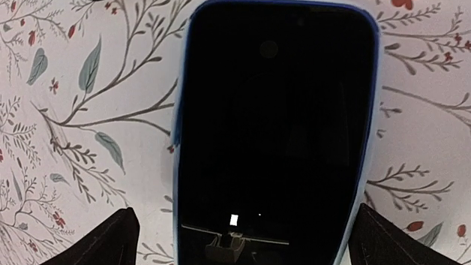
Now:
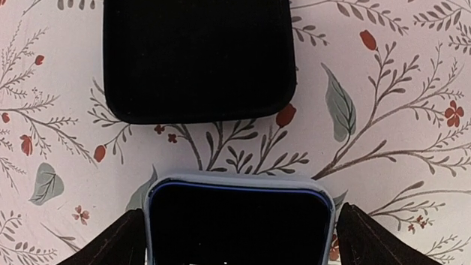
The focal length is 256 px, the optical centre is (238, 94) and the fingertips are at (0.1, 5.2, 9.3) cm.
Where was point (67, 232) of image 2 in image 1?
[44, 104]
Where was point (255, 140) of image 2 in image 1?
[168, 6]
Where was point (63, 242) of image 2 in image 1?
[41, 115]
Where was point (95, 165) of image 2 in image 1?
[68, 42]
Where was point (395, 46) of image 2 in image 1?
out of view
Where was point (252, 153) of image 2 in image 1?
[164, 16]
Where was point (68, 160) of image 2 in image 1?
[53, 42]
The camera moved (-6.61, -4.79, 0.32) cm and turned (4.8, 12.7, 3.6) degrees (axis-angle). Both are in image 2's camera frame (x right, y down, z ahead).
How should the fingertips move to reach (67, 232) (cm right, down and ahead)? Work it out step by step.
Match in image 1: (44, 104)
Lens distortion: too large to triangulate
Depth by eye: about 10.3 cm
Right of the camera: about -9.2 cm
Down from the camera: about 7.5 cm
Offset = (right, down, depth) - fingertips = (-9.2, 7.5, 10.3) - (0.1, 5.2, 9.3) = (-9.3, 2.3, 1.0) cm
Between the fingers? no
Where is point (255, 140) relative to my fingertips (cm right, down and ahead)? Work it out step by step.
Match in image 1: (168, 6)
Lens distortion: small
Corrected for the turn = (168, 6) rotated by (-4.8, -12.7, -3.6) degrees = (99, 29)
Parallax in x = 99 - 255 = -156 px
Pixels from centre = 99 - 238 = -139 px
Depth = (focal length * move right - pixels from centre * move ahead) / parallax = (256 * (-6.61) - (-139) * 0.32) / (-156) = (-1692.16 - (-44.48)) / (-156) = -1647.68 / (-156) = 10.6 cm
Right of the camera = (x - centre x) * depth / focal length = (255 - 238) * 10.6 / 256 = 0.7 cm
Down from the camera = (y - centre y) * depth / focal length = (140 - 94) * 10.6 / 256 = 1.9 cm
Offset = (right, down, depth) - fingertips = (0.7, 1.9, 10.6) - (0.1, 5.2, 9.3) = (0.6, -3.3, 1.3) cm
Between the fingers? no
